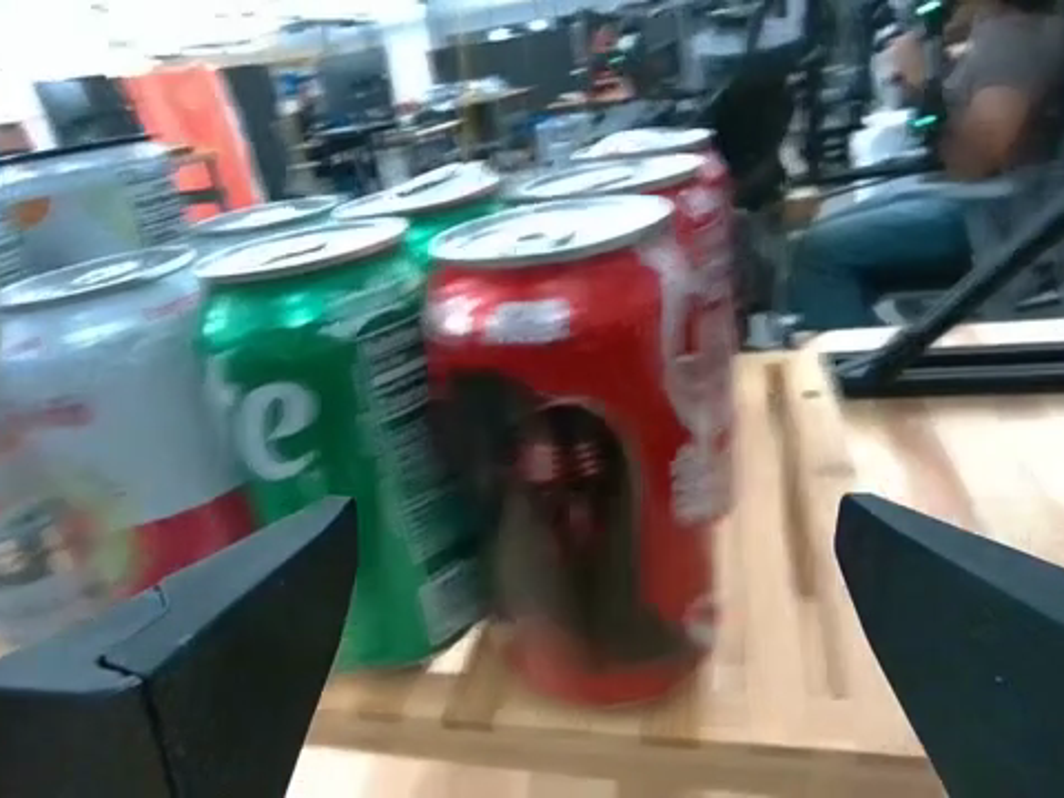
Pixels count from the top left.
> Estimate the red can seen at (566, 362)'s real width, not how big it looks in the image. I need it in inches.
Best guess: 2.3 inches.
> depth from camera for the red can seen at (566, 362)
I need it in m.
Estimated at 0.140 metres.
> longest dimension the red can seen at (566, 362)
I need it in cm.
Probably 12.4 centimetres.
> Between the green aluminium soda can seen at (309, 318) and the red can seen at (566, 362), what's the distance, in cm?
6.2 centimetres
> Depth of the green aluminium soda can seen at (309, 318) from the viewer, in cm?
Maybe 16.2 centimetres.
